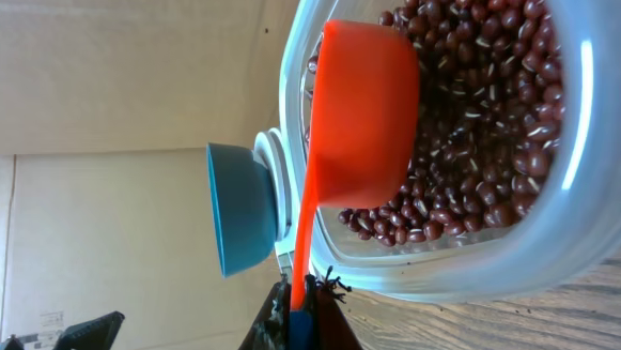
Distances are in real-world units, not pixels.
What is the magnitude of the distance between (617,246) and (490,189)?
0.142ft

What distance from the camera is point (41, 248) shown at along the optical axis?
0.968 meters

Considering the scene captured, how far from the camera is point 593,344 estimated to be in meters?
0.121

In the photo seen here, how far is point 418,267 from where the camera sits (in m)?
0.093

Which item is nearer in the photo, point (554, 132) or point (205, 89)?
point (554, 132)

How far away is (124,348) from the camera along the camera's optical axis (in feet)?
3.367

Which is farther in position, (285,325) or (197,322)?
(197,322)

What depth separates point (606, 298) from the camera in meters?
0.116

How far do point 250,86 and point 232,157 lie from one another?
13.94 inches

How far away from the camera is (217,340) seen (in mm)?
1128

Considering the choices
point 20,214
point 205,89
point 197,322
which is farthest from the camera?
point 197,322

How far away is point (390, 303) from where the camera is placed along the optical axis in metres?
0.253

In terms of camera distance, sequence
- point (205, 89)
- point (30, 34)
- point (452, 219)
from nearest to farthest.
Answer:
point (452, 219) → point (30, 34) → point (205, 89)

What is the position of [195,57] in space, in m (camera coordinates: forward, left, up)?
(0.642, 0.214, 0.219)

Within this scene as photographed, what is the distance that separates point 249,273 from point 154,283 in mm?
333

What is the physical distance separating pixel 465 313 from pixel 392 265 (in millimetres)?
103

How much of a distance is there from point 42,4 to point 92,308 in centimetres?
86.2

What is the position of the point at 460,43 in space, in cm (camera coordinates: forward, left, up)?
(11.8, -5.2, 4.5)

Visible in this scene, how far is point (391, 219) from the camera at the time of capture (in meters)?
0.142

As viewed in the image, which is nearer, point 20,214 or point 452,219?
point 452,219

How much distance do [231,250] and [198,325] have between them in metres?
0.889

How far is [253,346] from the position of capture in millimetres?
61

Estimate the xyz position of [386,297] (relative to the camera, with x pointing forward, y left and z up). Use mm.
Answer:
(257, -56, -90)
